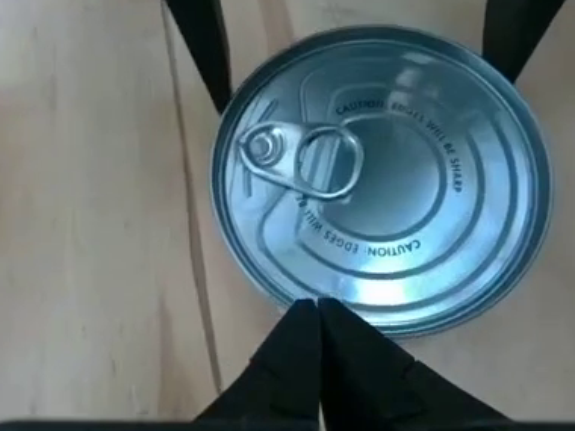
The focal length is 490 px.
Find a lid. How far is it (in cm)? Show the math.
Pixel: (382, 174)
Opposite edges: (219, 130), (547, 223)
Size in pixels = √((547 − 219)² + (223 − 130)²) = 341 px
Actual size ≈ 8.6 cm
Distance from the camera = focal length × actual size ÷ size in pixels = 490 × 8.6 ÷ 341 = 12.4 cm
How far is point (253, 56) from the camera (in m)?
0.17
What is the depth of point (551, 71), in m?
0.17
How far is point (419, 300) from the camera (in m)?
0.12
